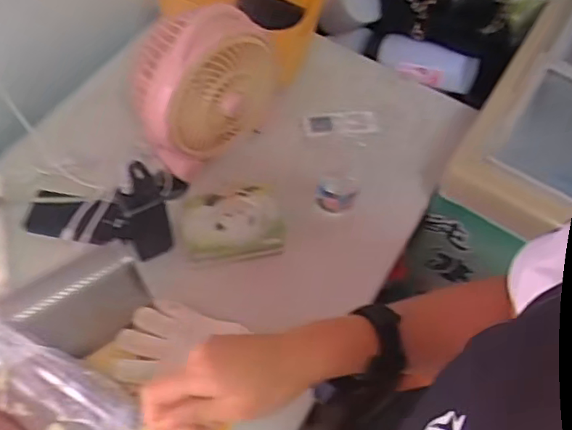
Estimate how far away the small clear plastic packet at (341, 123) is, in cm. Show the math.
Endpoints: (302, 125), (377, 121)
Real size ≈ 12.3 cm
Size in the image = √((377 − 302)² + (125 − 121)²) = 75 px
Focal length ≈ 580 px
Distance from the camera = focal length × real size ÷ size in the image = 580 × 12.3 ÷ 75 = 95.1 cm
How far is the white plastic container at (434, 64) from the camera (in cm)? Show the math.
Endpoints: (379, 46), (474, 80)
Real size ≈ 18.0 cm
Size in the image = √((474 − 379)² + (80 − 46)²) = 101 px
Distance from the camera = focal length × real size ÷ size in the image = 580 × 18.0 ÷ 101 = 103.4 cm
